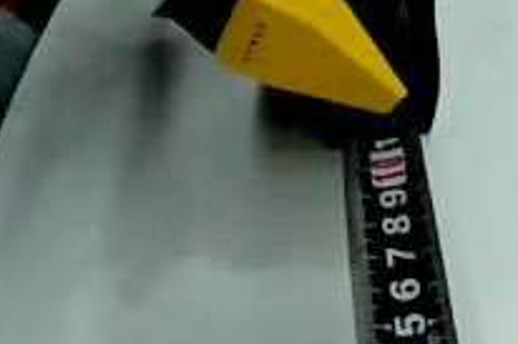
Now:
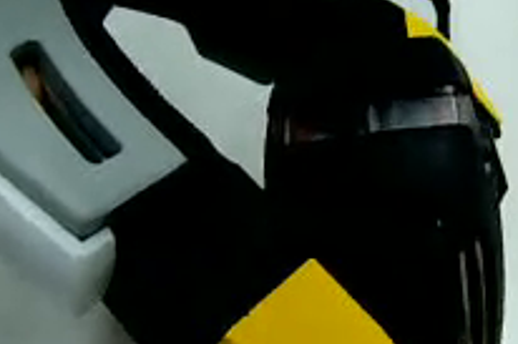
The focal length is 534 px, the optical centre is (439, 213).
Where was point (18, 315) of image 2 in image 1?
[53, 120]
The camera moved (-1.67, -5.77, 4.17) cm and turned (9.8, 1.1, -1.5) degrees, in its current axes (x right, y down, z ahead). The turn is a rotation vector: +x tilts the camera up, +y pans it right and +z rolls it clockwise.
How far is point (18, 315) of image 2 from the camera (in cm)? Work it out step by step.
In image 1: (53, 120)
Lens distortion: too large to triangulate
Estimated depth ≈ 17.0 cm
